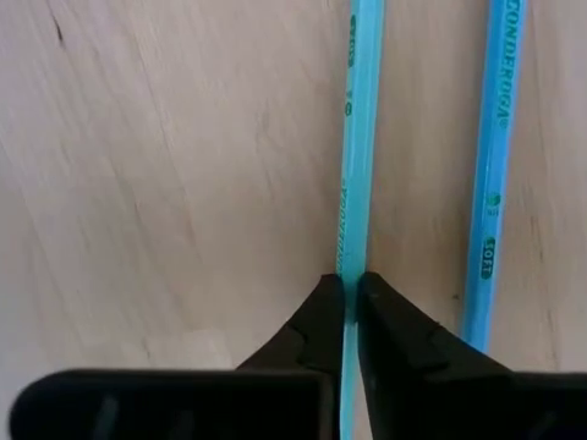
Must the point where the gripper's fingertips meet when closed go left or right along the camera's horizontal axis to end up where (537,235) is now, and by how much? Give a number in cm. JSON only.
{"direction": "right", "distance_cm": 4.7}

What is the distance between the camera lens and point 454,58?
0.09 metres

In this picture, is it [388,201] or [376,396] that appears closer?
[376,396]

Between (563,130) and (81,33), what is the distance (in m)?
0.12

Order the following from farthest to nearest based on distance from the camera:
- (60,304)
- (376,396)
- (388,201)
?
(60,304), (388,201), (376,396)

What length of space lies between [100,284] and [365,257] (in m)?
0.08

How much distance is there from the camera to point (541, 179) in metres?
0.10

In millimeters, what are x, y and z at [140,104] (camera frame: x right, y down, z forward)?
(-40, -30, 106)

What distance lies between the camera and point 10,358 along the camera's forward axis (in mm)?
132

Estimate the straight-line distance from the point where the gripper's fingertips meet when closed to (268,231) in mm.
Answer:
28

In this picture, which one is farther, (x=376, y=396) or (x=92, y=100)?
(x=92, y=100)

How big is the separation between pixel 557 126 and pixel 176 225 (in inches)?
3.99

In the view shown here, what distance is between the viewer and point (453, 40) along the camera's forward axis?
0.300ft

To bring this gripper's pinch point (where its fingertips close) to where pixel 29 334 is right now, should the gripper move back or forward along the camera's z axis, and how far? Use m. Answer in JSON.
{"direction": "forward", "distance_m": 0.020}

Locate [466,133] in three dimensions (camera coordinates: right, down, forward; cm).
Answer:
(4.3, -2.1, 9.6)

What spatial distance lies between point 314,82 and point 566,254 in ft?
0.26

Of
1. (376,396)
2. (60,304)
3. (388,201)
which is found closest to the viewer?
(376,396)

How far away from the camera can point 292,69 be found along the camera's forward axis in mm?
98

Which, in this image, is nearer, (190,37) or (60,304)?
(190,37)

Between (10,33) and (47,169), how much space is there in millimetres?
35

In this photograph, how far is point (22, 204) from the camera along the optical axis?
11.8 cm

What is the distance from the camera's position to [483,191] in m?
0.10

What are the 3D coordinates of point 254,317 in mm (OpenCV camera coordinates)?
(-11, 28, 116)

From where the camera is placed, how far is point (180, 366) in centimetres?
12.3

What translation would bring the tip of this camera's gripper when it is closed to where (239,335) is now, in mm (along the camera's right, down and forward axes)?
(-32, 14, 9)

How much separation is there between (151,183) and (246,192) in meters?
0.03

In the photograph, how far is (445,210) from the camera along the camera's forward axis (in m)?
0.10
